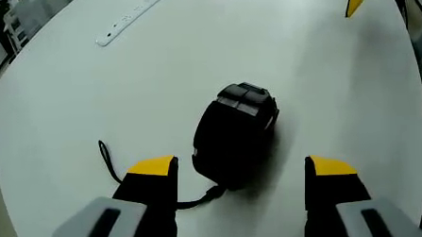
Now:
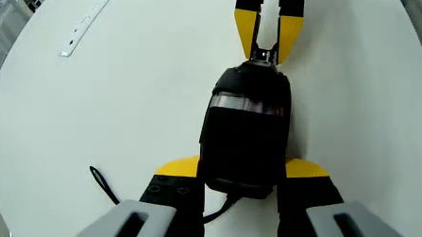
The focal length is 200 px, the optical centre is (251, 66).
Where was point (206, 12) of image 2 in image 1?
[234, 38]
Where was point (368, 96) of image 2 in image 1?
[358, 139]
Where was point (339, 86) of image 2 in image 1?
[333, 125]
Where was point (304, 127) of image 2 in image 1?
[291, 153]
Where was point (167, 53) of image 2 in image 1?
[193, 65]
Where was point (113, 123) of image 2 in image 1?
[132, 111]
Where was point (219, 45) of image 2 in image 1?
[238, 69]
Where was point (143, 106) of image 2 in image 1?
[161, 103]
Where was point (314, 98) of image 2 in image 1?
[307, 131]
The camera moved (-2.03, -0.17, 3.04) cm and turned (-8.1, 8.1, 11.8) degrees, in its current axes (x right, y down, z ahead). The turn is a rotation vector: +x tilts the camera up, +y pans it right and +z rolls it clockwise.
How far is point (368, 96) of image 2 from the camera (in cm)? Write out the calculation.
In image 1: (358, 139)
Lens distortion: too large to triangulate
Depth by eye ≈ 18.0 cm
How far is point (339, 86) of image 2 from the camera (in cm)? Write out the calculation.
In image 1: (333, 125)
Lens distortion: too large to triangulate
Depth by eye ≈ 19.0 cm
